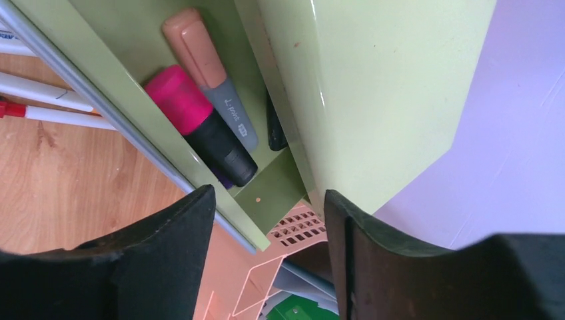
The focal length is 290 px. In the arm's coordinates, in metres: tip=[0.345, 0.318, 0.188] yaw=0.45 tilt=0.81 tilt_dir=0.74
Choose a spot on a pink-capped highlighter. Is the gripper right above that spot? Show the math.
Pink-capped highlighter: pixel (171, 89)
Going straight down, the gripper lands at: (206, 147)
Gap right in the image: about -0.010 m
Gap up in the image: about 0.041 m
Image right, in the arm's axes = (cos(yaw), sin(yaw)) = (cos(0.45), sin(0.45)) = (0.900, 0.435)
Image up, in the arm's axes = (-sin(yaw), cos(yaw)) = (-0.435, 0.900)
Move = gap right * image right + gap up * image up = -0.010 * (0.900, 0.435) + 0.041 * (-0.435, 0.900) = (-0.027, 0.033) m
Goal = tip + move = (0.345, 0.318) + (-0.027, 0.033) = (0.318, 0.351) m
Length of the move = sqrt((-0.027)^2 + 0.033^2) = 0.043 m
Lined up (within 0.02 m)? 0.043 >= 0.02, so no
